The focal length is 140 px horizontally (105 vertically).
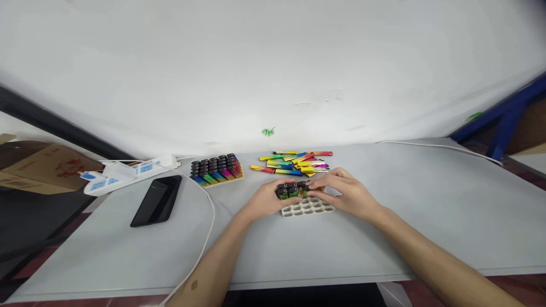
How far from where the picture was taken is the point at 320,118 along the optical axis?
1.394ft

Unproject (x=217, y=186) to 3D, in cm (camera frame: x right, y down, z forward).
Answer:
(-16.4, 12.0, 38.0)

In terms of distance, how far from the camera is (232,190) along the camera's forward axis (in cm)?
37.1

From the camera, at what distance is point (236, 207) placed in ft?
1.11

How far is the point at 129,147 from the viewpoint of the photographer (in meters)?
0.49

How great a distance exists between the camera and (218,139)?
0.48m

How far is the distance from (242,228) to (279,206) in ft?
0.28

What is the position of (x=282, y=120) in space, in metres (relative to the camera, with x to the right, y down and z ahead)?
(0.020, -0.140, 0.431)

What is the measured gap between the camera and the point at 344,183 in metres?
0.23

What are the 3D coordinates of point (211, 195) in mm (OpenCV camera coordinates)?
(-174, 148, 368)

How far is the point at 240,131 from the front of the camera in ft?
1.52

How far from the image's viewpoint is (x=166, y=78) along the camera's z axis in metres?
0.43

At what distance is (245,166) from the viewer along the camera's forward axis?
43.3cm
